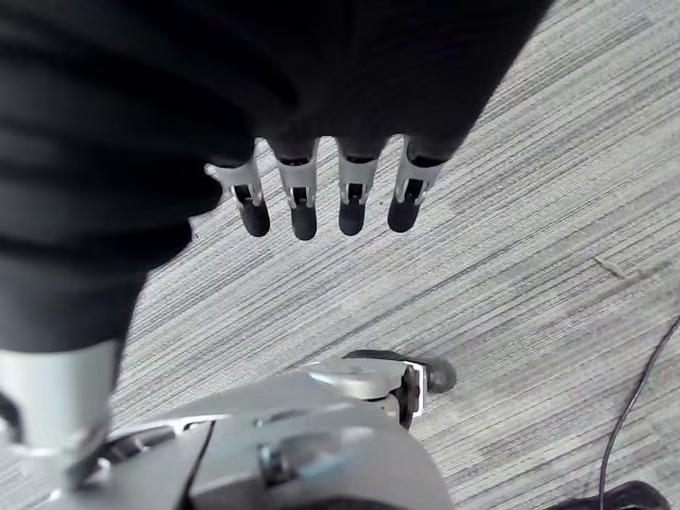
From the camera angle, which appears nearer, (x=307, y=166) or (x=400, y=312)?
(x=307, y=166)

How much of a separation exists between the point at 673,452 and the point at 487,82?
63.7cm

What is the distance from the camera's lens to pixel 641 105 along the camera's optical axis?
0.488 meters

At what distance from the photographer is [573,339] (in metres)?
0.477

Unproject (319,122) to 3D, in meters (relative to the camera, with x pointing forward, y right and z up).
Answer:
(0.076, -0.003, 0.034)

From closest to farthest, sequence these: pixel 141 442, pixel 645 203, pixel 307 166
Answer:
1. pixel 141 442
2. pixel 307 166
3. pixel 645 203

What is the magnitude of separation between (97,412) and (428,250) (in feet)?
1.722

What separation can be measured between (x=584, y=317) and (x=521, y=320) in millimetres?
86

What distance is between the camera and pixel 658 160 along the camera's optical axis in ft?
1.551

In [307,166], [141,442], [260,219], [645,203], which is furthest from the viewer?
[645,203]

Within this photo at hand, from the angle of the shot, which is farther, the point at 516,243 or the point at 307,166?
the point at 516,243

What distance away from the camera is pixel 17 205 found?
0.144 feet

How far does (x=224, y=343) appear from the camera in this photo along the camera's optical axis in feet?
2.019

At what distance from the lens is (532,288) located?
49.6 centimetres

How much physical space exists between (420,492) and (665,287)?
586mm

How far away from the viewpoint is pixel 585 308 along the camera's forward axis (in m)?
0.477

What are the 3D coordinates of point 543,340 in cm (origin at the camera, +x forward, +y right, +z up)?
(48.6, 32.0, -11.2)

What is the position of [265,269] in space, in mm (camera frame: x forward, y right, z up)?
(617, -127, -5)

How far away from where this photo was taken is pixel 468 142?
550 millimetres

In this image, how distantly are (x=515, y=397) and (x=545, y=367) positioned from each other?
0.064 metres

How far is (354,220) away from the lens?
7.15 inches

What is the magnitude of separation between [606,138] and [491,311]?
1.051ft
